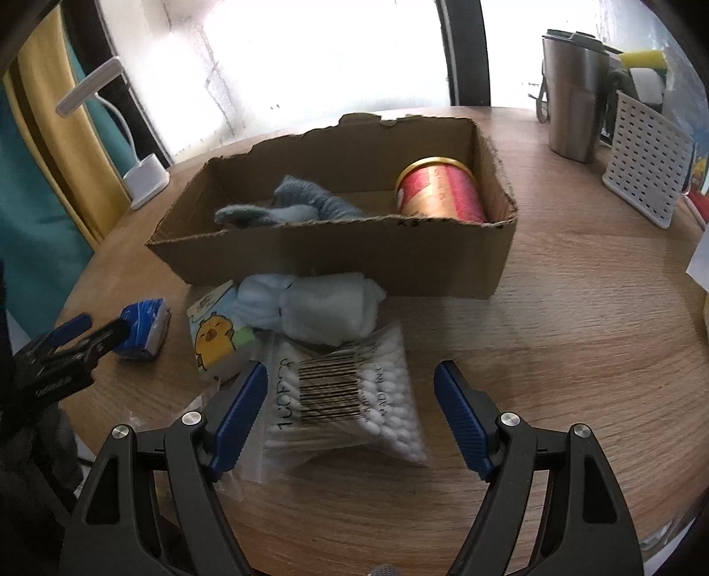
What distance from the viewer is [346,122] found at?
7.63 inches

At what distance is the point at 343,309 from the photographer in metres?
0.129

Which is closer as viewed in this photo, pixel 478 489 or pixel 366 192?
pixel 478 489

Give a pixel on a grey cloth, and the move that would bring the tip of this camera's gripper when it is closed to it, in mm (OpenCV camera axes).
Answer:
(306, 208), offset (-30, -90, 44)

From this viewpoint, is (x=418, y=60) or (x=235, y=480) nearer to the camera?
(x=235, y=480)

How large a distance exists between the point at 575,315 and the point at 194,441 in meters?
0.205

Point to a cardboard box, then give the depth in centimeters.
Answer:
(337, 262), 15.4 centimeters

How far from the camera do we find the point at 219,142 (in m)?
0.560

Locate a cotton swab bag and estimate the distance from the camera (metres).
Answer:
(355, 399), 0.109 metres

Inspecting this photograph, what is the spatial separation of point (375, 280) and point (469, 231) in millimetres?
67

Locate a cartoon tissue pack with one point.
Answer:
(217, 337)

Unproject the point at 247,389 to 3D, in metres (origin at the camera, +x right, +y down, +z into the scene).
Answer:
(-0.037, 0.036, 0.089)

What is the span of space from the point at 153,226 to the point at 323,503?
1.463 ft

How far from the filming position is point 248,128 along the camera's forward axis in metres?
0.532

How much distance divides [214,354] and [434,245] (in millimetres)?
141

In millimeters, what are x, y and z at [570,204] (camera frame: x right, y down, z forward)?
(207, -81, 186)

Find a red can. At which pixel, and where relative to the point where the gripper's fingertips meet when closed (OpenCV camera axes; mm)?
(439, 191), offset (48, -91, 7)

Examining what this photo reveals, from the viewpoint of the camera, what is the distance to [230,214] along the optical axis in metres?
0.135

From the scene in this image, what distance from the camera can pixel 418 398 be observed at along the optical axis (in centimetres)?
13.3

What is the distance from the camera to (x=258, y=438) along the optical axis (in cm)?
11.3

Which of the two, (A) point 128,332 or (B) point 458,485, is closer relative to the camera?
(B) point 458,485

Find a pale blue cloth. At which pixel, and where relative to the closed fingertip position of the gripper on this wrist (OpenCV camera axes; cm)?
[319, 310], offset (-1.6, -2.6, 0.6)

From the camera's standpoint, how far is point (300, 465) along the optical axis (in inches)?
4.85
